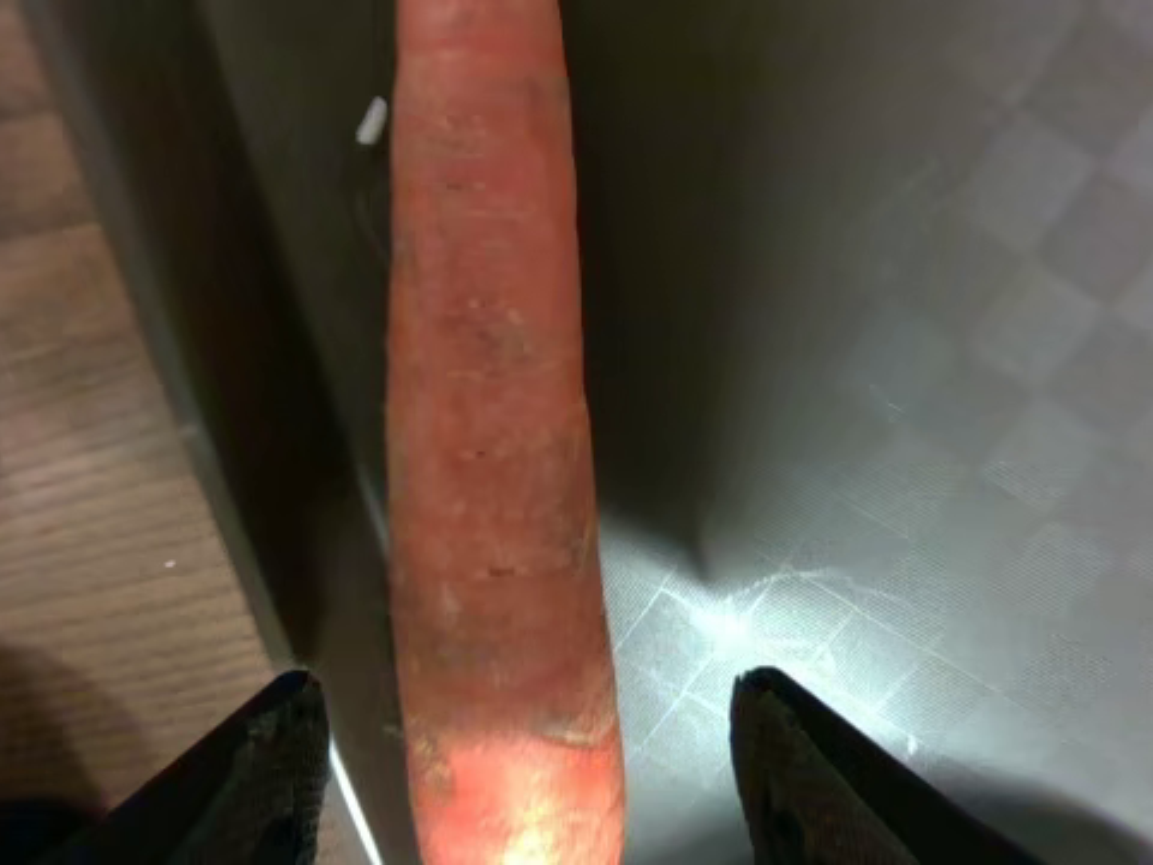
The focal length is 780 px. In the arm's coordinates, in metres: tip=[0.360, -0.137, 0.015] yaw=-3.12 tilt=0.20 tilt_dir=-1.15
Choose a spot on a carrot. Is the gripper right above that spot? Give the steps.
Carrot: pixel (515, 772)
Going straight down, the gripper lands at: (521, 709)
Gap right in the picture ≈ 0.000 m
Gap up in the picture ≈ -0.006 m
Picture right, in the arm's axes = (cos(yaw), sin(yaw)) = (cos(-3.12), sin(-3.12)) = (-1.000, -0.022)
Picture up, in the arm's axes = (-sin(yaw), cos(yaw)) = (0.022, -1.000)
Move = gap right × picture right + gap up × picture up = 0.000 × (-1.000, -0.022) + (-0.006) × (0.022, -1.000) = (0.000, 0.006) m
Goal = tip + move = (0.360, -0.137) + (0.000, 0.006) = (0.360, -0.131) m
Distance to move = √(0.000² + 0.006²) = 0.006 m
Lined up (within 0.02 m)? 0.006 < 0.02, so yes
